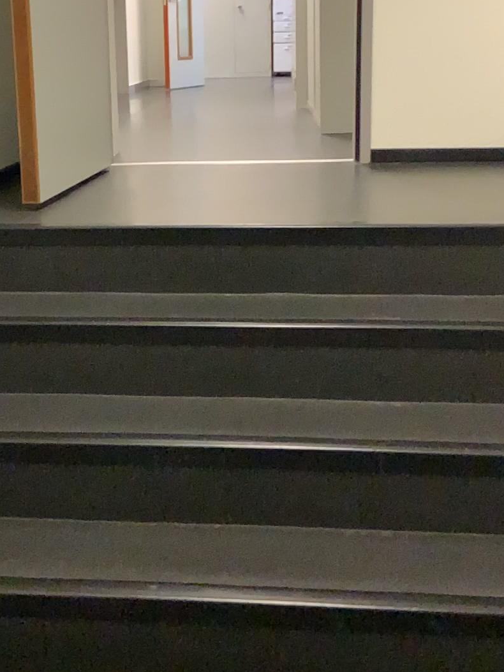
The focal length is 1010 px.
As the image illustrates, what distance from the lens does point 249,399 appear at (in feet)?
7.24

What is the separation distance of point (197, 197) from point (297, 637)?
1.50 meters

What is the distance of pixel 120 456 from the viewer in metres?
2.07

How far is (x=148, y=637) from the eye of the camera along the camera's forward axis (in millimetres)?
1829

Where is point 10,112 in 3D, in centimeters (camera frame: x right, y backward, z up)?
(-76, -311, 71)

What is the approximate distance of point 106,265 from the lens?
2457 millimetres

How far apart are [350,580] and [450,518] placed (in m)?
0.27

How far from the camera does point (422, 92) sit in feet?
11.5

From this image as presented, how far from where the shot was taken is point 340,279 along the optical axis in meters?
2.44

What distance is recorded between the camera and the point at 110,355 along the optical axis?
90.0 inches

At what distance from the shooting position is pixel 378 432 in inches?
81.5

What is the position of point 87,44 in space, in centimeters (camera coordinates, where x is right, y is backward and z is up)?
(-49, -295, 87)

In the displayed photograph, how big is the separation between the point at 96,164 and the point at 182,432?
1.26 metres

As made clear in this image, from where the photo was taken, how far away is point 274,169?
11.0 feet

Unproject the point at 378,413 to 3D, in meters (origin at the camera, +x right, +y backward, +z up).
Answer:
(0.26, -2.13, -0.16)
